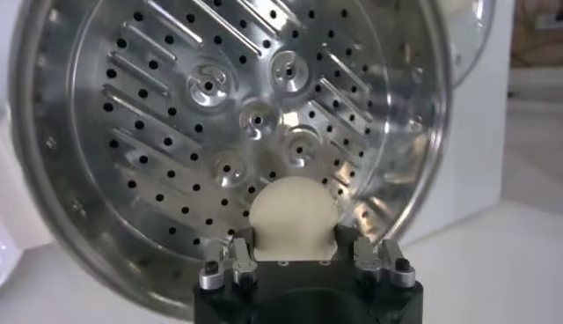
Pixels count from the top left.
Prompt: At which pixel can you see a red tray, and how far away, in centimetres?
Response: I'd need a view that shows the red tray, and this one doesn't.

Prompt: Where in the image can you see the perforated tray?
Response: [237, 123]

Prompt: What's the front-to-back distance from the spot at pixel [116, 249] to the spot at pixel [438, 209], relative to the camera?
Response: 34.7cm

